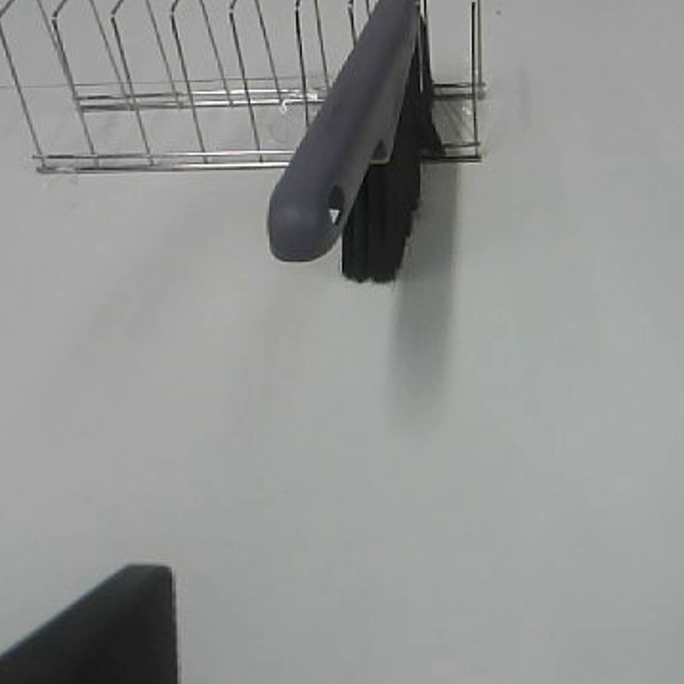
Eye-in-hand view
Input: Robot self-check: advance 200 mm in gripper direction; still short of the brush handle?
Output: yes
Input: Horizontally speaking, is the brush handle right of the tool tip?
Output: no
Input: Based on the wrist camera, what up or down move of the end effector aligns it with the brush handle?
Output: up: 20 mm
